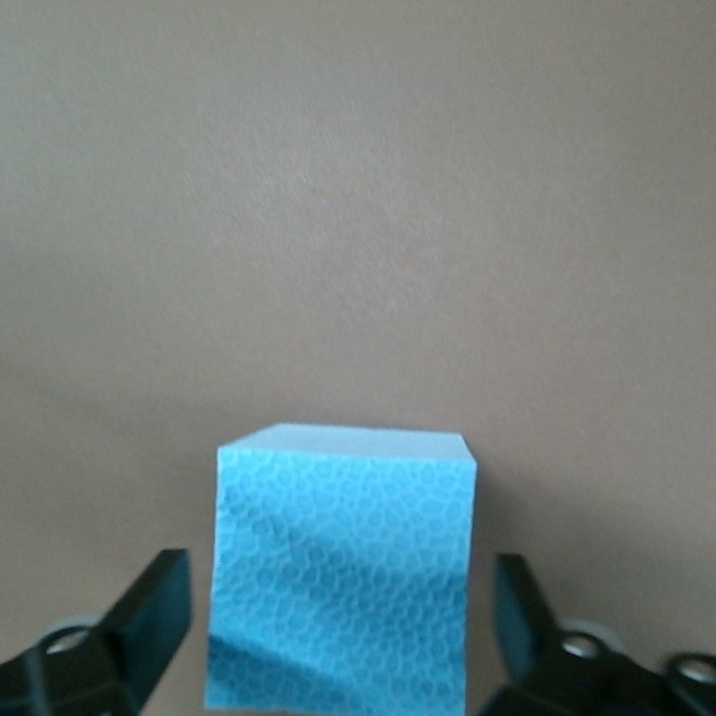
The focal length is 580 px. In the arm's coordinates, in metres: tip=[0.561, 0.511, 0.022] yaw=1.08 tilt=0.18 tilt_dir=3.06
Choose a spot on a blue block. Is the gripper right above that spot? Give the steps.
Blue block: at (340, 567)
Spot straight below the gripper: (347, 570)
Error right in the image ~ 0.003 m
Error up in the image ~ 0.011 m
Image right, in the arm's axes = (cos(yaw), sin(yaw)) = (cos(1.08), sin(1.08)) = (0.471, 0.882)
Image up, in the arm's axes = (-sin(yaw), cos(yaw)) = (-0.882, 0.471)
Move = error right * image right + error up * image up = 0.003 * (0.471, 0.882) + 0.011 * (-0.882, 0.471) = (-0.008, 0.008) m
Target = tip + move = (0.561, 0.511) + (-0.008, 0.008) = (0.553, 0.519) m
Length of the move = sqrt((-0.008)**2 + 0.008**2) = 0.011 m
Lined up (within 0.02 m)? 0.011 < 0.02, so yes
